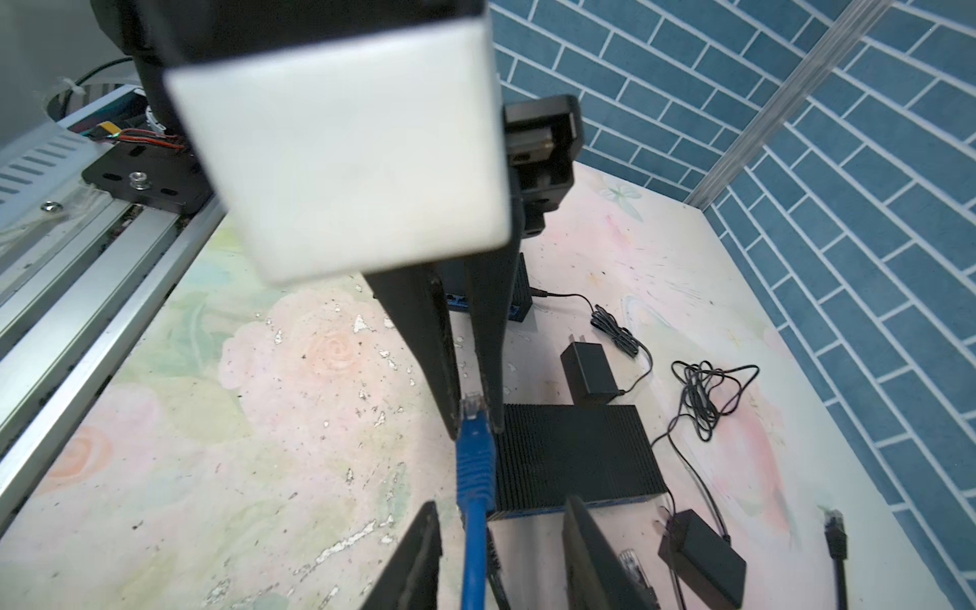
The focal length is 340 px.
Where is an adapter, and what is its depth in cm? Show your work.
Position in the image: (709, 566)
Edges: (685, 582), (726, 541)
Apparent size = √((726 − 685)² + (582 − 541)²) = 58 px
Physical size ≈ 4.1 cm
Depth = focal length × physical size / apparent size = 340 × 4.1 / 58 = 24.0 cm
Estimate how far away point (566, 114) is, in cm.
10.3
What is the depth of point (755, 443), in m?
0.369
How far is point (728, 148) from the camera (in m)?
0.678
